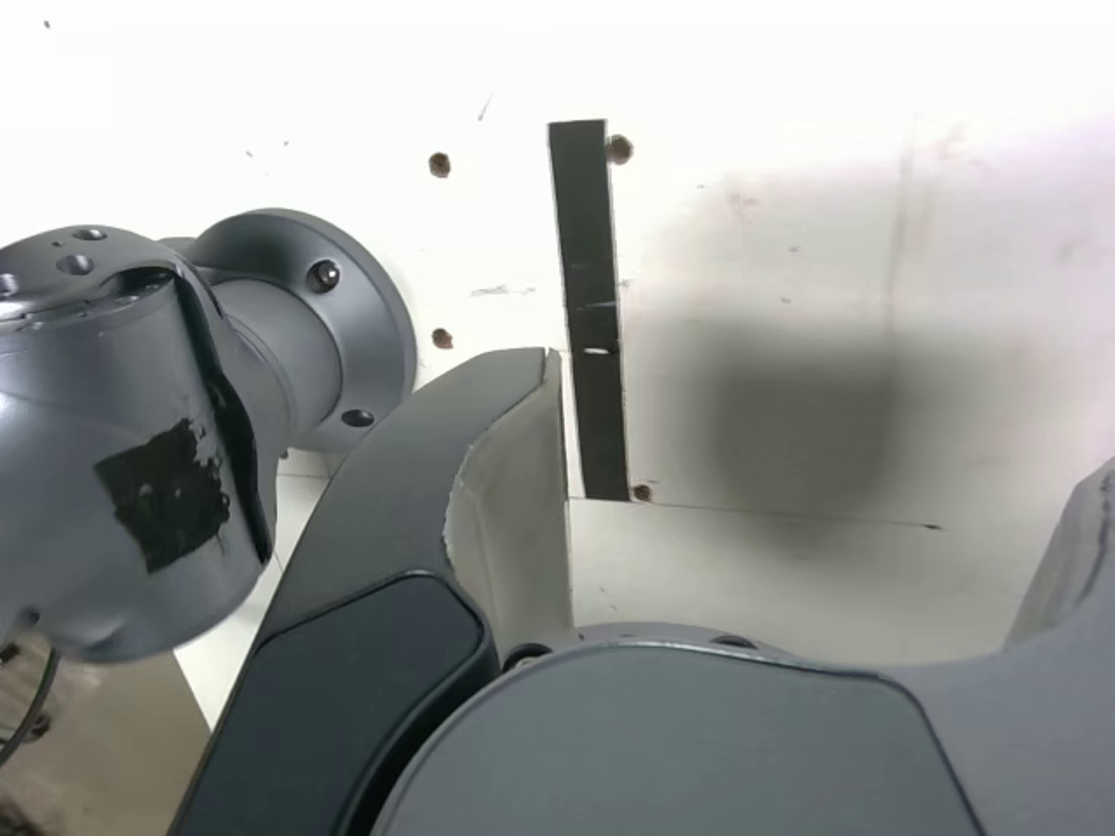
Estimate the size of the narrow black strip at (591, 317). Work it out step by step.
Physical size: about 14.9 cm
Edges: (575, 120), (607, 500)
Size in pixels = sqrt((607 - 575)^2 + (500 - 120)^2) = 381 px
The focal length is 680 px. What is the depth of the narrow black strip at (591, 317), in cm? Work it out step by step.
Depth = focal length * physical size / size in pixels = 680 * 14.9 / 381 = 26.6 cm
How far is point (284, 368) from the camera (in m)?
0.235
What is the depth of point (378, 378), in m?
0.271
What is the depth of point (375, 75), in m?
0.230
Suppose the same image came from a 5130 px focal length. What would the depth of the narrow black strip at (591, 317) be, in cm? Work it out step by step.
Depth = focal length * physical size / size in pixels = 5130 * 14.9 / 381 = 200.6 cm
